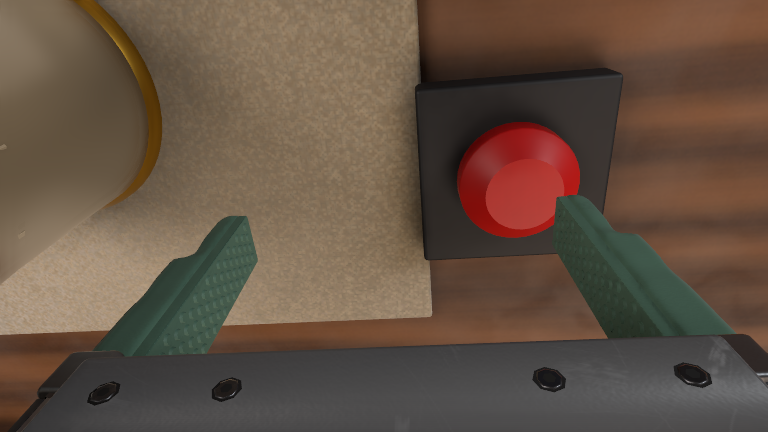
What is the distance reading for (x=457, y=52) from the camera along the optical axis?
0.645ft

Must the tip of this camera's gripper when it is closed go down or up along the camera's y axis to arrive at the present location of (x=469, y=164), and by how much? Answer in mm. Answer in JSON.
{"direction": "up", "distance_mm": 27}

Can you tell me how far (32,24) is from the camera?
154mm

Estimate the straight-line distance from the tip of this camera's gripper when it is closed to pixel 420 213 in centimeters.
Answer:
6.5

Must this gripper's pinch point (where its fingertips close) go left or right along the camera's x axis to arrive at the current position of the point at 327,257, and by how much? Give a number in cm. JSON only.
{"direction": "left", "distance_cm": 3.7}

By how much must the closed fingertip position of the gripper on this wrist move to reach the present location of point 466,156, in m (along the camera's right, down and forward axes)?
(0.030, -0.031, 0.031)

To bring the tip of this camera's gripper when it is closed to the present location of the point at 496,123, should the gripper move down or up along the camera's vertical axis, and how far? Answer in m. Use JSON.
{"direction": "up", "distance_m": 0.045}

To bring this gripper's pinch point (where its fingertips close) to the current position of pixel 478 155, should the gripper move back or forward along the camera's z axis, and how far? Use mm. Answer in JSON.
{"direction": "forward", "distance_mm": 23}

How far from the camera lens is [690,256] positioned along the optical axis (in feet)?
0.779

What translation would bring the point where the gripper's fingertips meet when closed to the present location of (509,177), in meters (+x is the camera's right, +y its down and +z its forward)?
(0.046, -0.021, 0.018)

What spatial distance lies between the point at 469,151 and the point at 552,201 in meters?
0.041

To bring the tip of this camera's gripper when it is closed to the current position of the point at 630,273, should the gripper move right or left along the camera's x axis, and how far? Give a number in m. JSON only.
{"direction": "right", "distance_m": 0.056}

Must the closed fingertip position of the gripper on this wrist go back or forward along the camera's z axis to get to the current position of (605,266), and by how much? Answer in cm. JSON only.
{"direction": "back", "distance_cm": 4.7}

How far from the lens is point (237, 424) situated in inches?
2.54

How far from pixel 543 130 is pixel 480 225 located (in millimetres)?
49

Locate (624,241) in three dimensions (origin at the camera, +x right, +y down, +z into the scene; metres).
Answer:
(0.067, 0.007, 0.123)

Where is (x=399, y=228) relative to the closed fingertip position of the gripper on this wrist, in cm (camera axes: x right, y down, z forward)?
(0.2, 0.1, 6.8)

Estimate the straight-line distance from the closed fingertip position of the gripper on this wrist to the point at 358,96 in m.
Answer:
0.073

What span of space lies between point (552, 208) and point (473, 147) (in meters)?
0.042

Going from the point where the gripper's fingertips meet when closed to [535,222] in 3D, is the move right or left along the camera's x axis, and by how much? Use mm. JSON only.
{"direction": "right", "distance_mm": 59}
